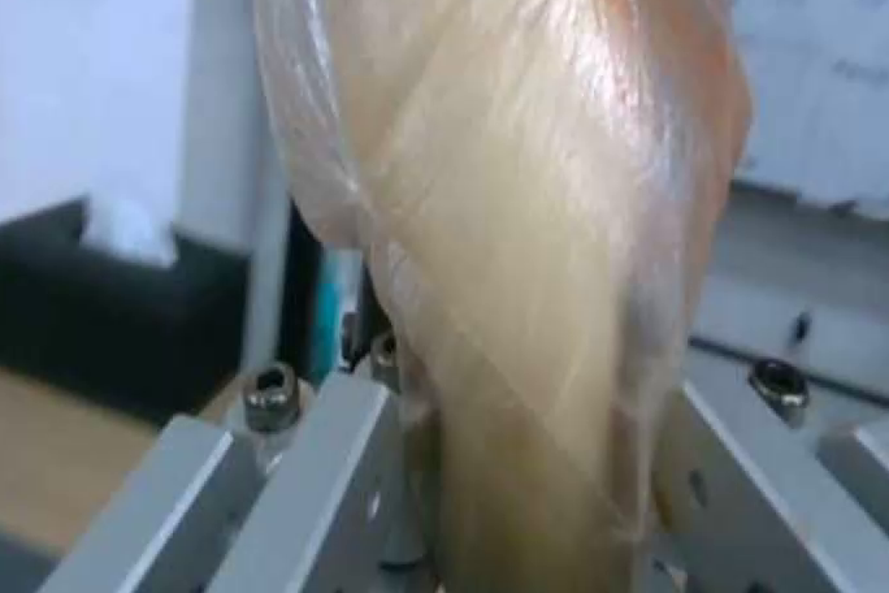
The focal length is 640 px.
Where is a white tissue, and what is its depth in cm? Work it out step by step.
Location: (121, 228)
Edge pixels: (85, 216), (174, 245)
Size in pixels = √((174 - 85)² + (245 - 216)²) = 94 px
Real size ≈ 8.6 cm
Distance = focal length · real size / size in pixels = 640 · 8.6 / 94 = 58.6 cm
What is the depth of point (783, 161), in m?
2.395
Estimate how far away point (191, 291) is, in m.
0.533
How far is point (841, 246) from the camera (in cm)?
255.5
